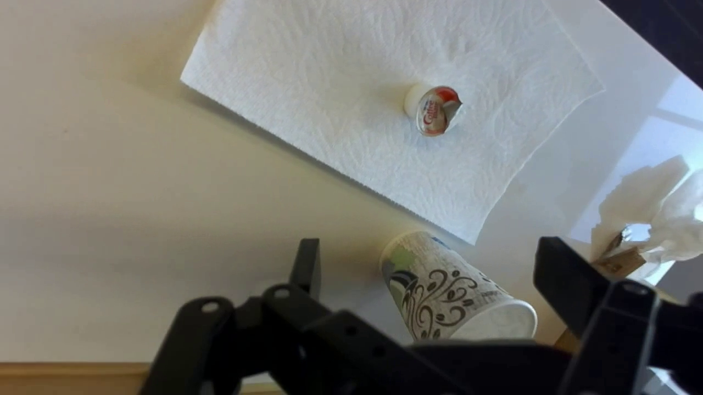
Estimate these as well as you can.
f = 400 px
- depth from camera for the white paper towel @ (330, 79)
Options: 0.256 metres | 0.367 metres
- 0.256 metres
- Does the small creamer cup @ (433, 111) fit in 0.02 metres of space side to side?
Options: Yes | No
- No
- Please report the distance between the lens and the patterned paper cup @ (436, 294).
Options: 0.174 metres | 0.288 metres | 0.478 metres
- 0.288 metres
